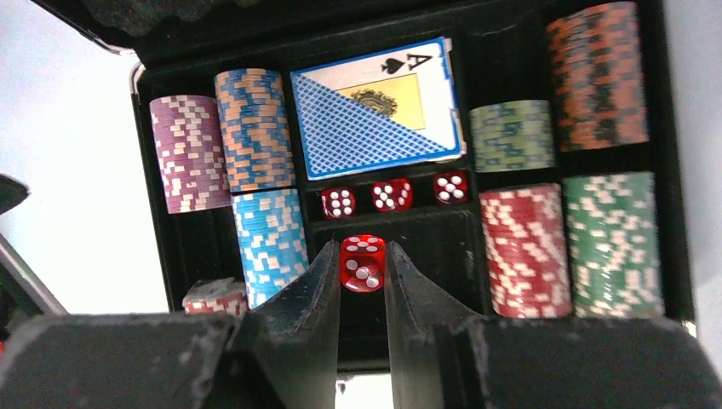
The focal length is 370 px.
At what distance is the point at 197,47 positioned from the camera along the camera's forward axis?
210 millimetres

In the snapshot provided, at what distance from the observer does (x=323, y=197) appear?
22.2cm

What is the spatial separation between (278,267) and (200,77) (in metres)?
0.123

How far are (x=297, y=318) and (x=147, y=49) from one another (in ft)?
0.703

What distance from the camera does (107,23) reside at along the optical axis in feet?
0.664

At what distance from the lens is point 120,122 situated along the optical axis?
0.267 meters

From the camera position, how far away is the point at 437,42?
199 mm

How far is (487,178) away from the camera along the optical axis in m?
0.206

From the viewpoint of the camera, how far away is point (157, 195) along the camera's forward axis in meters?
0.228

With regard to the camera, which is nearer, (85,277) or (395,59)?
(395,59)

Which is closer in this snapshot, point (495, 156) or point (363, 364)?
point (495, 156)

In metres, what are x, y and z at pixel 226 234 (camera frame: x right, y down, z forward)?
(-0.095, 0.020, 0.251)

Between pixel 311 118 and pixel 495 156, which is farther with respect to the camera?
pixel 311 118

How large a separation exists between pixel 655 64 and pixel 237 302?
0.853 ft

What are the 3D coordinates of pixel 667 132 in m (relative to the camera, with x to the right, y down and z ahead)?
(0.150, -0.036, 0.179)

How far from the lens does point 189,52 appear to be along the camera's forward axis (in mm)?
212

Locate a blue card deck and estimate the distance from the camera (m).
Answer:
[375, 111], 0.208 m

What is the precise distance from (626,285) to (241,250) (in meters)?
0.203
